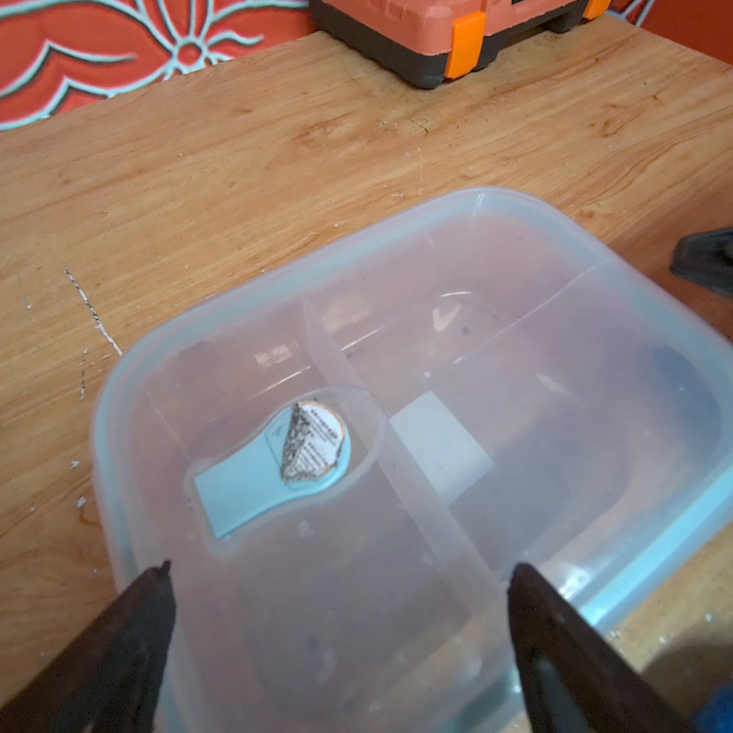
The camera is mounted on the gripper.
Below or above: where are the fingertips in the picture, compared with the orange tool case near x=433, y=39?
The fingertips appear below the orange tool case near x=433, y=39 in the picture.
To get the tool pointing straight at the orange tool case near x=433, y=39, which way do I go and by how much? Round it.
0.08m to the right and 0.15m up, then it's aligned.
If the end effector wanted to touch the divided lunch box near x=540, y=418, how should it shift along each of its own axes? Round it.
In the end effector's own frame, reaching the divided lunch box near x=540, y=418 takes a move of 0.10m to the right, 0.02m down and 0.09m forward.
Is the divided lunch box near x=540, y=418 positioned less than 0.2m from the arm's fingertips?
Yes.
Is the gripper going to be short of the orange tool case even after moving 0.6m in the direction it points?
No.
